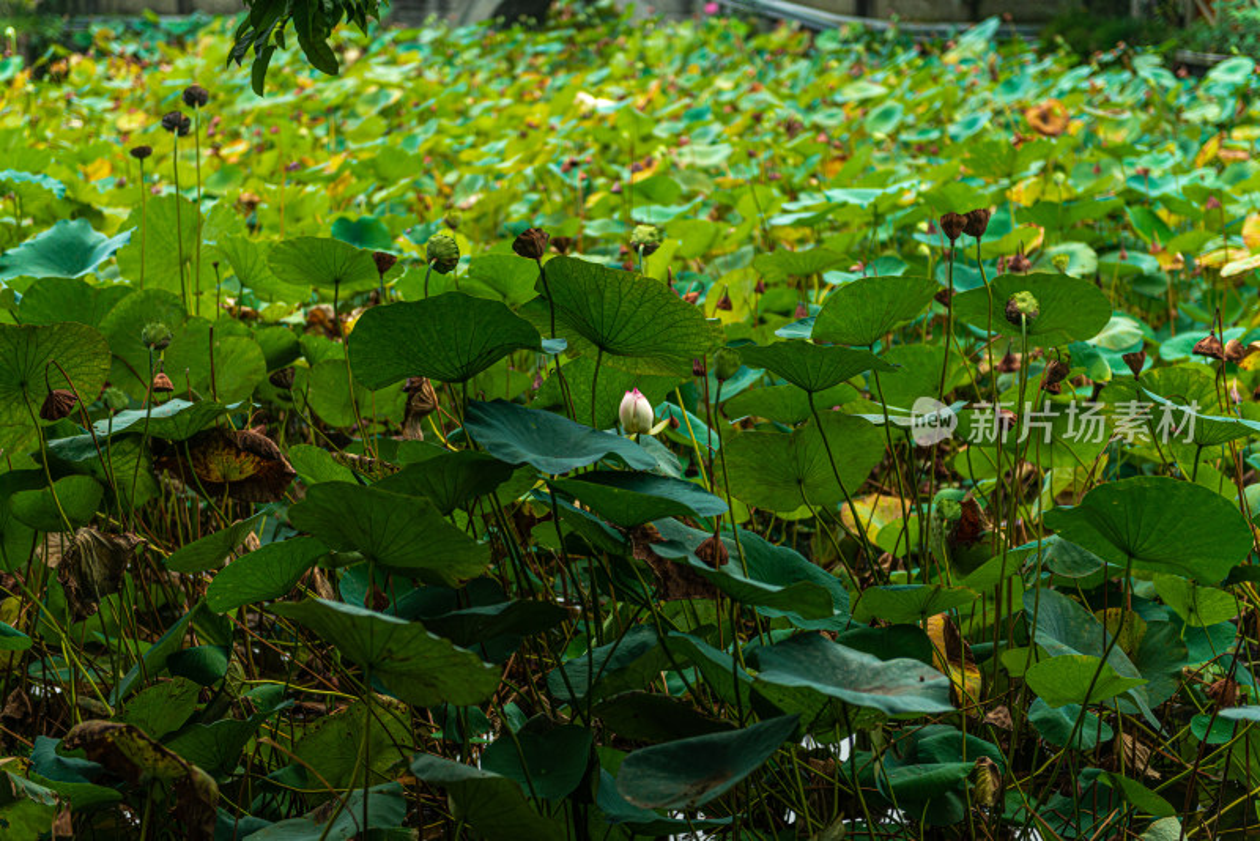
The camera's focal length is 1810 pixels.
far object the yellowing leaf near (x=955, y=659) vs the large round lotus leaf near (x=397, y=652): the yellowing leaf
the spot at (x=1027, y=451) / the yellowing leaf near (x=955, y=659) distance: 0.5m
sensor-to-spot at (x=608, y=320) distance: 3.6m
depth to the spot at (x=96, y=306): 4.5m
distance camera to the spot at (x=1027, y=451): 4.2m
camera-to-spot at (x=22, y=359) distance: 3.7m
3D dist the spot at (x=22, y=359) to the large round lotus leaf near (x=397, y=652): 1.2m
